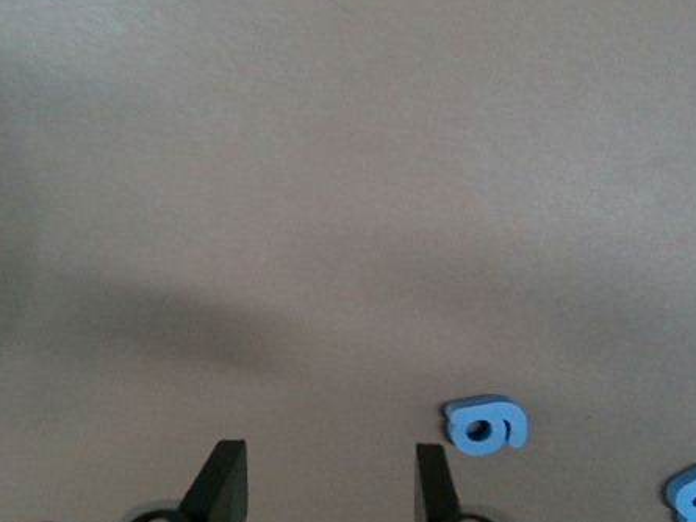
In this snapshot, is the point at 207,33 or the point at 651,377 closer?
the point at 207,33

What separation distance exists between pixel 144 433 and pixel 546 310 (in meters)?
0.180

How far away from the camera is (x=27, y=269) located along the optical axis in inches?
9.71

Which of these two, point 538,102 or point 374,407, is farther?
point 374,407

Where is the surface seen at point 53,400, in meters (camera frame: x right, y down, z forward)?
(-0.123, 0.059, 0.257)

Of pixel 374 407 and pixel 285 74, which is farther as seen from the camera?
pixel 374 407

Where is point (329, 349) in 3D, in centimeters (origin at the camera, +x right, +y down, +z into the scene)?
(-0.8, 3.7, 25.7)

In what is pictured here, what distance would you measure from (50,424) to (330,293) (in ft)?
0.431

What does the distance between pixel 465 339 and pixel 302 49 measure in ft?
0.447

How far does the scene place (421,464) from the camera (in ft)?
0.474

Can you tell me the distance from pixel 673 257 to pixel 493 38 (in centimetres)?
12.1

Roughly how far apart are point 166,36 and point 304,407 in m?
0.159

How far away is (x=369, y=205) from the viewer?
9.72 inches

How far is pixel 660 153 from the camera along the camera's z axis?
0.809 feet

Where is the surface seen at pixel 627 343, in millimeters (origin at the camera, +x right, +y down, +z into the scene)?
(123, 36, 262)

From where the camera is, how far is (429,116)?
241 mm

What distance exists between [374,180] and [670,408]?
169 mm

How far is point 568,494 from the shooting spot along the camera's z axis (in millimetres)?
274

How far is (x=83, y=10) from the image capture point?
230 mm

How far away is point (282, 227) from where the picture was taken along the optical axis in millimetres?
247

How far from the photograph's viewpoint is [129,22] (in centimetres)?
23.1
